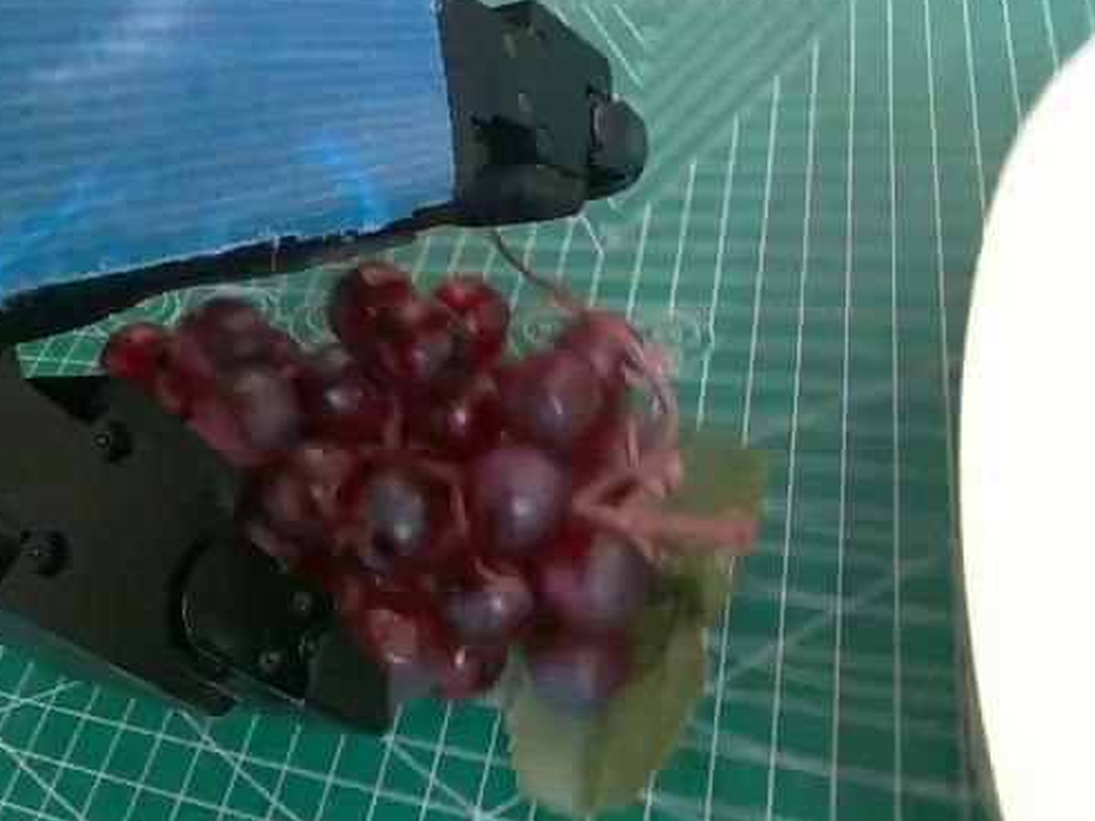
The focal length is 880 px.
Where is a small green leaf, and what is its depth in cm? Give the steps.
Location: (581, 766)
Edges: (515, 763), (706, 668)
Apparent span = sqrt((706 - 515)^2 + (763 - 668)^2) = 213 px
Real span: about 3.8 cm
Distance from the camera = focal length * real span / apparent span = 880 * 3.8 / 213 = 15.7 cm
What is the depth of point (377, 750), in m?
0.164
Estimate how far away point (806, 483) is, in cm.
17.7
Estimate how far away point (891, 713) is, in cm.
14.7
